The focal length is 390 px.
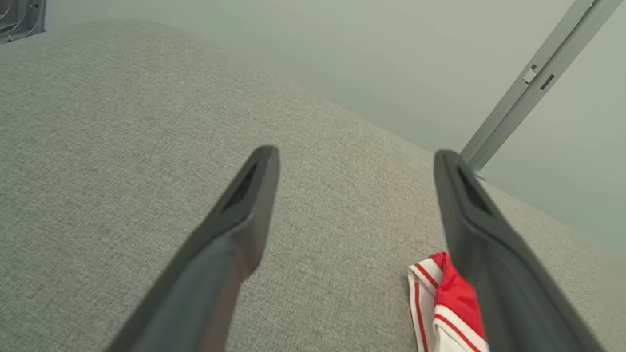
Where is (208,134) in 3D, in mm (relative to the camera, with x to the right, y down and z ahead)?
(-88, -36, 337)

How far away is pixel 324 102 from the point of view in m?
0.472

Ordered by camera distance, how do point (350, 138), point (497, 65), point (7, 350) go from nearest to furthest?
point (7, 350) < point (350, 138) < point (497, 65)

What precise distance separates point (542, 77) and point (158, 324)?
0.708 meters

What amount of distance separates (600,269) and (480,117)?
1.081 ft

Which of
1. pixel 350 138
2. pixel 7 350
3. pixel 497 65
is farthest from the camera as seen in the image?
pixel 497 65

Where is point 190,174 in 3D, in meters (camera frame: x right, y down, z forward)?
(-0.089, -0.002, 0.295)

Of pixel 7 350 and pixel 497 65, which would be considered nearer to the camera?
pixel 7 350

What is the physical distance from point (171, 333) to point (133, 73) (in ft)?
1.158

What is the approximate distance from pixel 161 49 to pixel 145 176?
0.652 ft

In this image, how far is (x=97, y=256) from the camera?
22.9cm

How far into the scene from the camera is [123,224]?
24.8 cm

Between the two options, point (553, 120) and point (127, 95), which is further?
point (553, 120)

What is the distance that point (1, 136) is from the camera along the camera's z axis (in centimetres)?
26.3

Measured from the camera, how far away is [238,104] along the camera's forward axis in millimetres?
391

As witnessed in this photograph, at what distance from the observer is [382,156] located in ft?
1.390

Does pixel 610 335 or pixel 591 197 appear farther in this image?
pixel 591 197

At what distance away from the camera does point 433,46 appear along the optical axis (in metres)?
0.627

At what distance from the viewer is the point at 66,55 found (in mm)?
353

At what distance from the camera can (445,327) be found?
0.891ft

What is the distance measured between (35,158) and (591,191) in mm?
854

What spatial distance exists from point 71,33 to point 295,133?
0.796ft

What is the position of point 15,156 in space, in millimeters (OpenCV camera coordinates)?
(-187, -12, 255)
